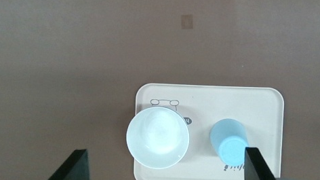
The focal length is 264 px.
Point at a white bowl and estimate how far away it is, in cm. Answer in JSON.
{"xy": [158, 137], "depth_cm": 53.4}
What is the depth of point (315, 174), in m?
0.550
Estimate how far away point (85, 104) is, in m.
0.552
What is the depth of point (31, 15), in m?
0.548
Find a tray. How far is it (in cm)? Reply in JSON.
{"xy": [263, 112], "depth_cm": 54.6}
